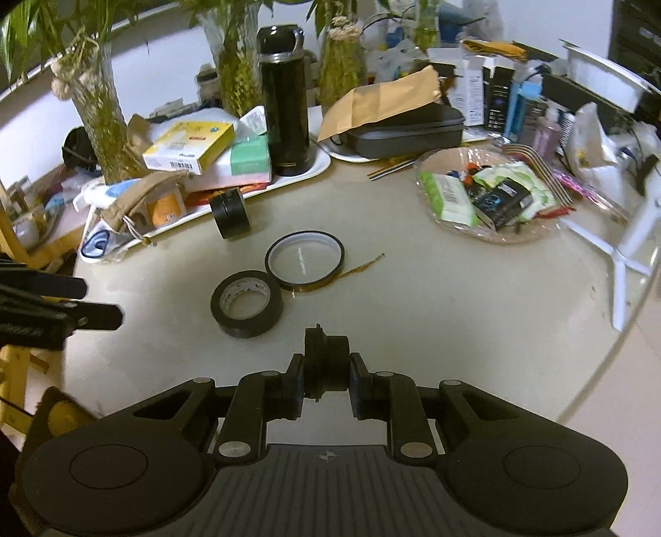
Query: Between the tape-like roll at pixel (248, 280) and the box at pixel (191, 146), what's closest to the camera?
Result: the tape-like roll
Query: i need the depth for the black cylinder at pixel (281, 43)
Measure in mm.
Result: 307 mm
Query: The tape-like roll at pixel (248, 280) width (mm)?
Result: 71 mm
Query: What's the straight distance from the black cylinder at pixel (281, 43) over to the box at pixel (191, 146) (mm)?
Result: 189 mm
